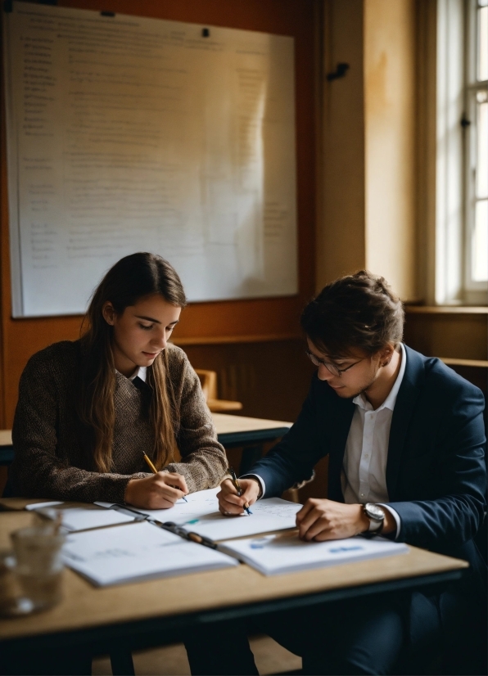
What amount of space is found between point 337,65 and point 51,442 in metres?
2.94

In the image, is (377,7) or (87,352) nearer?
(87,352)

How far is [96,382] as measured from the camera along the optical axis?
2.05m

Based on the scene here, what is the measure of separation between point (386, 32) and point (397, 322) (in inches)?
108

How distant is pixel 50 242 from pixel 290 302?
4.65 feet

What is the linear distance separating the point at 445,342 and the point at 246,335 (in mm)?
1079

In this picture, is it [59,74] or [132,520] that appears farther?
[59,74]

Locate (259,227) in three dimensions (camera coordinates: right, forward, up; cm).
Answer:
(9, 435, 61)

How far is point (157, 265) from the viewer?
2109 mm

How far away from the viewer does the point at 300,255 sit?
177 inches

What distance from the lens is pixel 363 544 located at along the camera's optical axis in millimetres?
1401

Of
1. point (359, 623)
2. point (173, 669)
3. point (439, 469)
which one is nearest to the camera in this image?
point (359, 623)

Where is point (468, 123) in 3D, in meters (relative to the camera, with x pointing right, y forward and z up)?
(1.14, 3.99, 1.09)

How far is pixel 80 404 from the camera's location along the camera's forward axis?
203 centimetres

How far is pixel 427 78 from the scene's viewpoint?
13.3 ft

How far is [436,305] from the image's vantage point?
4.08 metres

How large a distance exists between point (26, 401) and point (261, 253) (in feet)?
8.28

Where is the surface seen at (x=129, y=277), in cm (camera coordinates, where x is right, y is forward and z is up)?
(-30, 210, 16)

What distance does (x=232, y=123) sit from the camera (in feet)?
13.9

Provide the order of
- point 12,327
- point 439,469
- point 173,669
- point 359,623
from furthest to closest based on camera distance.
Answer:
1. point 12,327
2. point 173,669
3. point 439,469
4. point 359,623

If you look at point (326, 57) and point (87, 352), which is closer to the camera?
point (87, 352)

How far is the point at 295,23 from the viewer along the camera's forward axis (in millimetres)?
4387

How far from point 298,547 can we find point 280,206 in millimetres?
3214
